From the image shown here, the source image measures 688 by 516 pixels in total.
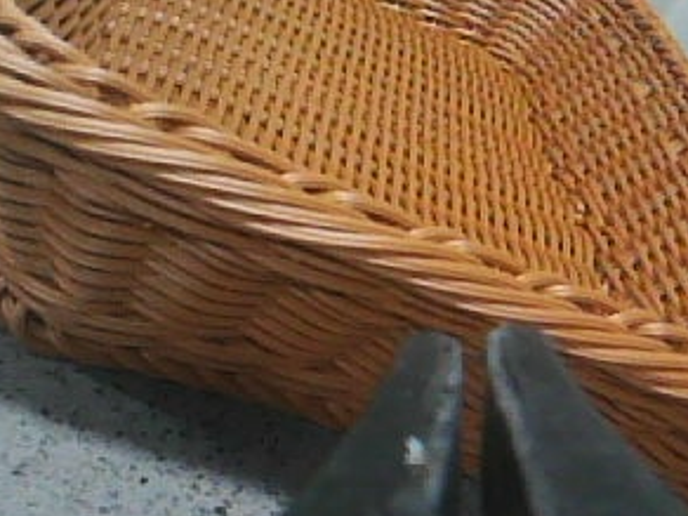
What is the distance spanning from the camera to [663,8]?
0.699 metres

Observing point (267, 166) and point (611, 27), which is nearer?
point (267, 166)

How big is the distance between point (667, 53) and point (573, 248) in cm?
11.1

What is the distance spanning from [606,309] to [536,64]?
0.291 metres

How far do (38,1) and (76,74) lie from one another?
0.085 metres

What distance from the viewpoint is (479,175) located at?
1.253 feet

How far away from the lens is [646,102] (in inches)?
16.35

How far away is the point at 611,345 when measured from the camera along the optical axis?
0.681 feet

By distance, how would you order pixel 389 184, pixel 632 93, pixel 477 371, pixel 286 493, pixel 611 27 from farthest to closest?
pixel 611 27 → pixel 632 93 → pixel 389 184 → pixel 286 493 → pixel 477 371

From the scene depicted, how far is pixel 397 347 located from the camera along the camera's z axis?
22.9cm

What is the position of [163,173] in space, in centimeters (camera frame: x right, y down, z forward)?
(-2.8, -1.3, 18.3)

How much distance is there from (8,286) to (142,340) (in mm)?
27

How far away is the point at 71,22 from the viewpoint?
29.1 centimetres

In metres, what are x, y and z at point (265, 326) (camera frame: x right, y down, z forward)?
(-0.015, 0.013, 0.227)

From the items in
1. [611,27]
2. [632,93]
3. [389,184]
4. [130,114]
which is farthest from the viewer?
[611,27]

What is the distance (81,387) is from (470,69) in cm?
27.2

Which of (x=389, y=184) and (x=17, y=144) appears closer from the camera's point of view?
(x=17, y=144)

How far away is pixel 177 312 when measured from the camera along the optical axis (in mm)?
222

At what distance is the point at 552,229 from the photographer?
0.370m

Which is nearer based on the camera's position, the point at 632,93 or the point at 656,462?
the point at 656,462

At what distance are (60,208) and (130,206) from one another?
0.016 metres

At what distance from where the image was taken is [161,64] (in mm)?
334

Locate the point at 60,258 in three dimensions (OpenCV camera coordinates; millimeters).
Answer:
(-50, 0, 215)
